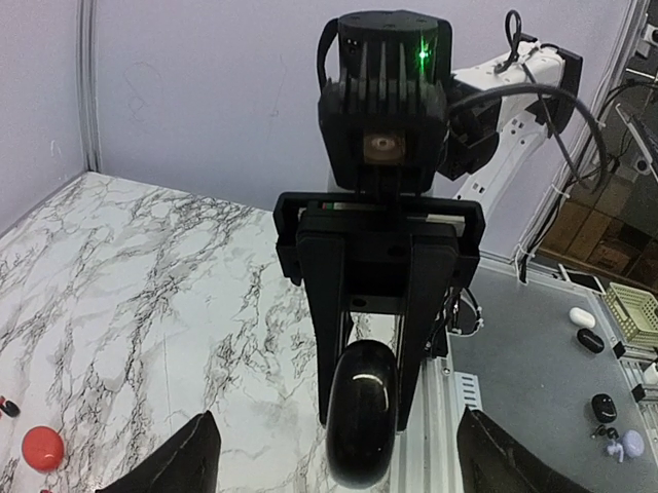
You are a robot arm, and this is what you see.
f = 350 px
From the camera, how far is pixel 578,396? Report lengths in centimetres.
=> 43.5 cm
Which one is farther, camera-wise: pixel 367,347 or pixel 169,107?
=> pixel 169,107
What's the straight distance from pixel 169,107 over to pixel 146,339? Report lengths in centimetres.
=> 47.6 cm
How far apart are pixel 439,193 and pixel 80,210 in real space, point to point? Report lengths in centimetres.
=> 68.0 cm
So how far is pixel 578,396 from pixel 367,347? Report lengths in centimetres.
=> 53.9 cm
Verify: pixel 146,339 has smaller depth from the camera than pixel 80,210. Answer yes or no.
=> yes
